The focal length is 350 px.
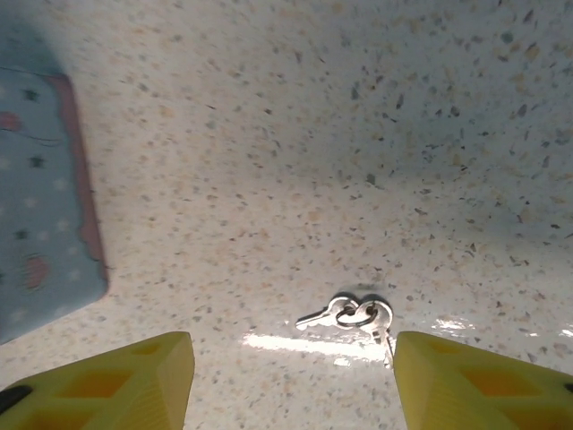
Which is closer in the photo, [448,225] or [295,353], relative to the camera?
[448,225]

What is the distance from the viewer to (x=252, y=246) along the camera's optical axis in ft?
0.509

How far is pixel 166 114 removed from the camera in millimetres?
158

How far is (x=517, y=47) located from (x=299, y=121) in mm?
73

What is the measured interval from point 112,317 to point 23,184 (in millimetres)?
88

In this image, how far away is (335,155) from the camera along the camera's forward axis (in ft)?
0.436

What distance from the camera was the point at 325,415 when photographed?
159 millimetres

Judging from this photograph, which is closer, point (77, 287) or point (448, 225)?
point (448, 225)

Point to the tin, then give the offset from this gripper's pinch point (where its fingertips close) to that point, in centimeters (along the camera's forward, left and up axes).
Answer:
[41, 206], offset (6.8, 11.6, 4.0)

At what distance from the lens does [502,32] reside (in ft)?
0.346

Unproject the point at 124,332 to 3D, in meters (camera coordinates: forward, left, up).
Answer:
(0.200, 0.094, -0.066)

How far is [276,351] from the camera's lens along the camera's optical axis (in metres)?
0.162

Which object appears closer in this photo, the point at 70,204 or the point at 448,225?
the point at 448,225

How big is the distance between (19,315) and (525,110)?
0.210m

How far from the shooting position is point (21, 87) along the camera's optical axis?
0.503 ft

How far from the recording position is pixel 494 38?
106 mm

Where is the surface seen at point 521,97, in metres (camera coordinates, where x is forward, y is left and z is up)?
(0.107, -0.072, 0.037)

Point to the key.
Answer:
[349, 315]

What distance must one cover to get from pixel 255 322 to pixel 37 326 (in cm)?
10.3
